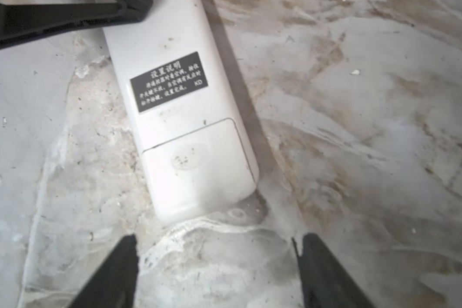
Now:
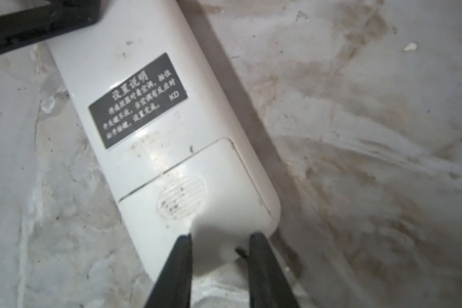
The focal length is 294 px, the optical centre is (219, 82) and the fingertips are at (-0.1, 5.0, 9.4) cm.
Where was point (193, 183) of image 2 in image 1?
[202, 146]
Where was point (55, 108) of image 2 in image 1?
[88, 75]
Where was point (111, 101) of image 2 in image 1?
[149, 78]
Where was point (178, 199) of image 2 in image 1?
[188, 156]
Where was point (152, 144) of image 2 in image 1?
[175, 114]
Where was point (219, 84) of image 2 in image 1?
[226, 77]
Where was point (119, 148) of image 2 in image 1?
[150, 113]
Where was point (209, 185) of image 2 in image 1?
[213, 149]
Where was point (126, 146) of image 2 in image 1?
[156, 112]
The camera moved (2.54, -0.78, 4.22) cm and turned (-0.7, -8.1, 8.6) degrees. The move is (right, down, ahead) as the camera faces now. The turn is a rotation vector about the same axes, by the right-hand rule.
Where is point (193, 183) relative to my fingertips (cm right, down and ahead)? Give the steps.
Match in image 1: (202, 146)
Lens distortion: small
Corrected for the turn = (202, 146) rotated by (0.7, 8.1, -8.6) degrees = (253, 141)
Parallax in x = 253 - 193 = 60 px
Pixels from centre = 253 - 219 = 34 px
Depth = (focal length × move right - pixels from centre × move ahead) / parallax = (294 × 2.54 - 34 × 4.22) / 60 = (746.76 - 143.48) / 60 = 603.28 / 60 = 10.1 cm
Right of the camera ≈ -0.9 cm
Down from the camera ≈ 3.2 cm
From the fingertips = (right, down, depth) - fingertips = (-0.9, 3.2, 10.1) - (-0.1, 5.0, 9.4) = (-0.8, -1.8, 0.7) cm
If I closed now, would that point be between the fingertips? maybe
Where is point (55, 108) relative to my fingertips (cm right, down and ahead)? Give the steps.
Match in image 1: (88, 75)
Lens distortion: small
Corrected for the turn = (88, 75) rotated by (0.7, 8.1, -8.6) degrees = (135, 88)
Parallax in x = 135 - 55 = 80 px
Pixels from centre = 135 - 219 = -84 px
Depth = (focal length × move right - pixels from centre × move ahead) / parallax = (294 × 2.54 - (-84) × 4.22) / 80 = (746.76 - (-354.48)) / 80 = 1101.24 / 80 = 13.8 cm
Right of the camera = (x - centre x) × depth / focal length = (55 - 219) × 13.8 / 294 = -7.7 cm
Down from the camera = (y - centre y) × depth / focal length = (108 - 82) × 13.8 / 294 = 1.2 cm
From the fingertips = (right, down, depth) - fingertips = (-7.7, 1.2, 13.8) - (-0.1, 5.0, 9.4) = (-7.6, -3.8, 4.4) cm
If I closed now, would that point be between the fingertips? no
